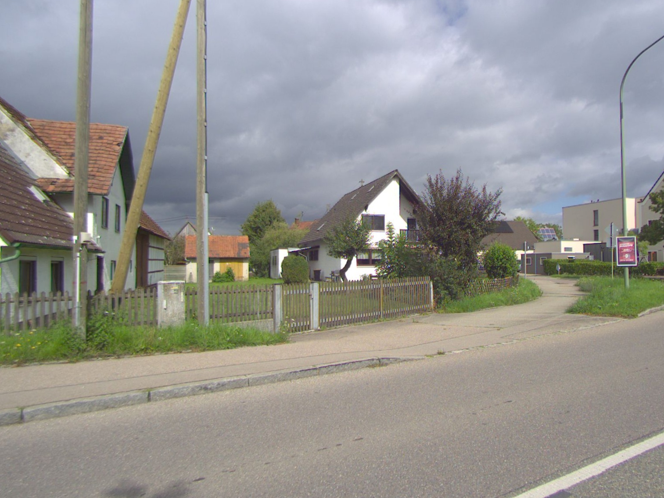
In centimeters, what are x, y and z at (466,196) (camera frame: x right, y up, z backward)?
(525, 196, -1658)

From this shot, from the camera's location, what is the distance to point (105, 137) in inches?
755

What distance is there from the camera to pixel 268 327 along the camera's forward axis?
893 centimetres

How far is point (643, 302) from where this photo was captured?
38.4 ft

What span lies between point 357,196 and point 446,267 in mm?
23341

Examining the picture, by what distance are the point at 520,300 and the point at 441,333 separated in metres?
9.60

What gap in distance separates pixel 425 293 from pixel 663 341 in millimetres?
8243

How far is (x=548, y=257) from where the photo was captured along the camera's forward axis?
50523mm

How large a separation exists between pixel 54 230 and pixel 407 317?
11.1m

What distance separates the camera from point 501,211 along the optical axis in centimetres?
1592

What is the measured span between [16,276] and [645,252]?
2203 inches

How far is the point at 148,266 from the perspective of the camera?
30.8m

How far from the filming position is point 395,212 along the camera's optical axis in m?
36.5

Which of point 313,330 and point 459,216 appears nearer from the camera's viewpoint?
point 313,330

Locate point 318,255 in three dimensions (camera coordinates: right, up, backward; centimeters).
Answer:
(-120, -54, -4075)

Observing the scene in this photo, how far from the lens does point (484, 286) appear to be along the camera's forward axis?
17.8m

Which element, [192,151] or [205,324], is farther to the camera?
[192,151]

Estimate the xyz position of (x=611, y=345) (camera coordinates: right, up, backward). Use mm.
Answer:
(4669, -1555, -6983)

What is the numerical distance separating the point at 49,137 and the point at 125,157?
321 centimetres

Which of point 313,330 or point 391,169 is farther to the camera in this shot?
point 391,169

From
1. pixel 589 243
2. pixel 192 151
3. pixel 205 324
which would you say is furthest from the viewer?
pixel 589 243

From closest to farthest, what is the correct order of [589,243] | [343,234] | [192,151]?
[192,151] < [343,234] < [589,243]

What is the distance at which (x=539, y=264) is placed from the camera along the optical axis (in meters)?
54.0
